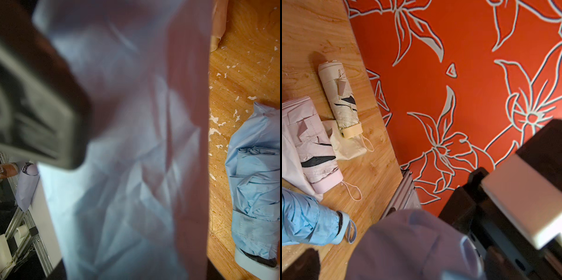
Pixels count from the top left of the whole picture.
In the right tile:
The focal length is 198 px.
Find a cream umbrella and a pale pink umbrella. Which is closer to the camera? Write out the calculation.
Cream umbrella: pixel (340, 97), depth ~ 43.0 cm
Pale pink umbrella: pixel (314, 152), depth ~ 33.4 cm
Compare the depths: 33.4 < 43.0
Closer: pale pink umbrella
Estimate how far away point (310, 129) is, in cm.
32.5
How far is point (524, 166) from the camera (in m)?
0.09
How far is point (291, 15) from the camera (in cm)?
40.0
